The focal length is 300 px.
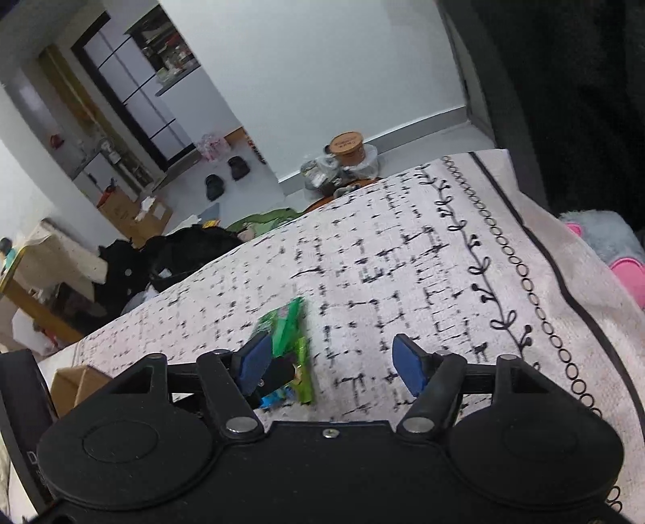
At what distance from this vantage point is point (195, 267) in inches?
40.19

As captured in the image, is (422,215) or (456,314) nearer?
(456,314)

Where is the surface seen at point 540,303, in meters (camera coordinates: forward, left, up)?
(0.162, -0.137, -0.024)

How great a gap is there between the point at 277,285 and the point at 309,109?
40.33 inches

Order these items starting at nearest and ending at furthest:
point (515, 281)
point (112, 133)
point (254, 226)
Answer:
point (515, 281) → point (254, 226) → point (112, 133)

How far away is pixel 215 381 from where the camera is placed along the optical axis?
0.07m

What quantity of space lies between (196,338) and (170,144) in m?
3.06

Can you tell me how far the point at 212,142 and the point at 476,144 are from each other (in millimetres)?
1853

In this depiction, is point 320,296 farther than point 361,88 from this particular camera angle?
No

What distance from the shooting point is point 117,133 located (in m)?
2.29

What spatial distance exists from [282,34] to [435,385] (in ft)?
3.87

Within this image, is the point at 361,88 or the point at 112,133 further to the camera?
the point at 112,133

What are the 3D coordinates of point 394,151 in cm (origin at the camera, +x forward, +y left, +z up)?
(121.1, -26.9, 49.2)

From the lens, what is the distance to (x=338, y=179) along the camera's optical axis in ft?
3.69

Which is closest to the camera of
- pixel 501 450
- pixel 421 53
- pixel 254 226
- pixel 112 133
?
pixel 501 450

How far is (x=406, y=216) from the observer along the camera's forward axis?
10.46 inches

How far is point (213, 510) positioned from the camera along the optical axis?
0.03 m

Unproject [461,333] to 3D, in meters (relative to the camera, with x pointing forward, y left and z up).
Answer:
(0.188, -0.089, -0.045)

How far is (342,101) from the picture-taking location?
1.07 meters

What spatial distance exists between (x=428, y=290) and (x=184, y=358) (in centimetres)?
26.9

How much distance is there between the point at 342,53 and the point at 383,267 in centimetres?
104.3

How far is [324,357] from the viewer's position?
209mm

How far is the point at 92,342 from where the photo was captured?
44.7 cm
